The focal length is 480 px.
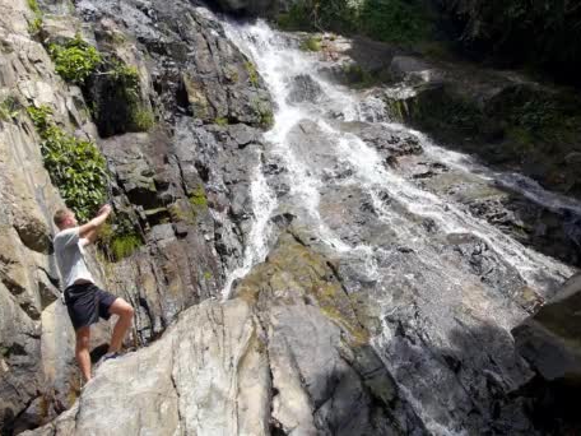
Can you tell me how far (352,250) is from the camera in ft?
31.9

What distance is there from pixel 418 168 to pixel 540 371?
767cm

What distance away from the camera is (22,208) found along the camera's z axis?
20.9 feet

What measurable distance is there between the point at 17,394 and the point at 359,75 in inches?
652

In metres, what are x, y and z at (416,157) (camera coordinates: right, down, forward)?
(3.67, -1.77, 13.85)

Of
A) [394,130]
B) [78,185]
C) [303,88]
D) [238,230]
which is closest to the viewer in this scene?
[78,185]

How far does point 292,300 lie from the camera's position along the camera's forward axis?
766 cm

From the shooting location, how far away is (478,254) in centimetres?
940

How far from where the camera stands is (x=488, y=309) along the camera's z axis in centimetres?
808

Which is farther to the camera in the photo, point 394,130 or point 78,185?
point 394,130

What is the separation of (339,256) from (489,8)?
13878 mm

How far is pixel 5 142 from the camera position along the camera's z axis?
6.97m

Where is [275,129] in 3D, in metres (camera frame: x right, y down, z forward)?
(-0.45, -2.79, 15.20)

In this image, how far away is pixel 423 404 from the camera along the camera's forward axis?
6.58 meters

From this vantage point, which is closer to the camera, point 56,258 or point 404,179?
point 56,258

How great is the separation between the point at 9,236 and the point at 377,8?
21.5 meters

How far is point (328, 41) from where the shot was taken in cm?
2102

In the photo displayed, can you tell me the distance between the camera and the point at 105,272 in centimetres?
824

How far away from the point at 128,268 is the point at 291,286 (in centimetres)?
293

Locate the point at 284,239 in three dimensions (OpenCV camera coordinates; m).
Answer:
(-0.11, 0.43, 9.91)

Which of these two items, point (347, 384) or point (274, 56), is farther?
point (274, 56)

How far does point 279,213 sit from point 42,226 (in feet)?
18.3

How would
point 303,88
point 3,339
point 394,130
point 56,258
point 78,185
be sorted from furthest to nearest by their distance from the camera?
1. point 303,88
2. point 394,130
3. point 78,185
4. point 56,258
5. point 3,339
